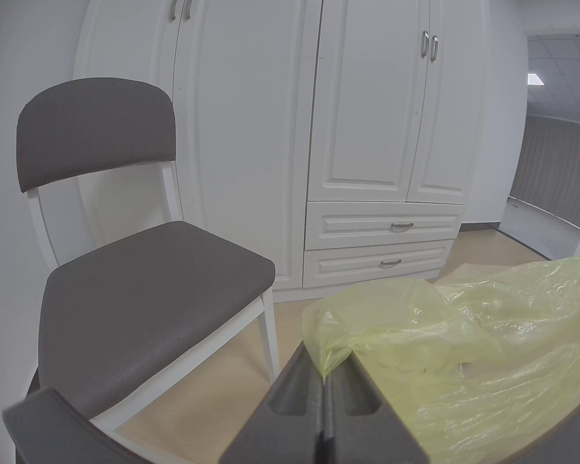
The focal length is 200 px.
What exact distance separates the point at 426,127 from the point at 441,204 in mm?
345

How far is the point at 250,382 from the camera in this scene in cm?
51.9

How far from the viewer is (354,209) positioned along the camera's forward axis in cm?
67.9

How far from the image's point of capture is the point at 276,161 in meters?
0.585

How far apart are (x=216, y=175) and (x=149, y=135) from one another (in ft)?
0.712

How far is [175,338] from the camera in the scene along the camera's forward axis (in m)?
0.197

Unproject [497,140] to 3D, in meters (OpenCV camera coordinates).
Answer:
(1.877, -0.884, 1.152)

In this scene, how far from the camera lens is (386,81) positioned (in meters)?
0.501

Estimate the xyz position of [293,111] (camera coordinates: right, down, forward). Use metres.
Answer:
(0.001, -0.343, 0.528)

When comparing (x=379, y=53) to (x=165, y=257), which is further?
(x=379, y=53)

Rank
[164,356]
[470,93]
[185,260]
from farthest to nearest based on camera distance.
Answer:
[470,93]
[185,260]
[164,356]

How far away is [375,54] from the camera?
45.9cm

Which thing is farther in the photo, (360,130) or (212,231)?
(212,231)

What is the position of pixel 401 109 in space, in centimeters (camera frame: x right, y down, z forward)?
(35.8, -41.5, 54.4)

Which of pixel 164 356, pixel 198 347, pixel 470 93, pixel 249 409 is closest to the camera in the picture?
pixel 164 356

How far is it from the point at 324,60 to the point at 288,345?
2.996ft

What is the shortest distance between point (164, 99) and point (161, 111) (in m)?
0.034

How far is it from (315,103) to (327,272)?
0.606 meters

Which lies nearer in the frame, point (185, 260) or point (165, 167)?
point (185, 260)

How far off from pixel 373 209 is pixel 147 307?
695mm

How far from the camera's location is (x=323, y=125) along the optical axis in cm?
55.3

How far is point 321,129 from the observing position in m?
0.557

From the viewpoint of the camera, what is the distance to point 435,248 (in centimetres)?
82.7
